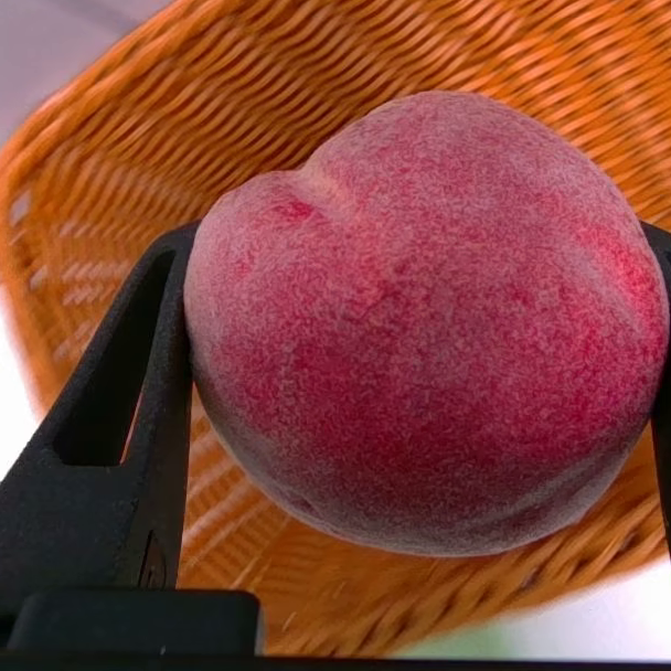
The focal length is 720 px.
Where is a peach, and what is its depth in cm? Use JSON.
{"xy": [427, 321], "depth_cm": 8.3}
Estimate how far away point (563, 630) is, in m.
0.256
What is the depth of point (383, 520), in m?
0.092
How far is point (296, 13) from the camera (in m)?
0.233
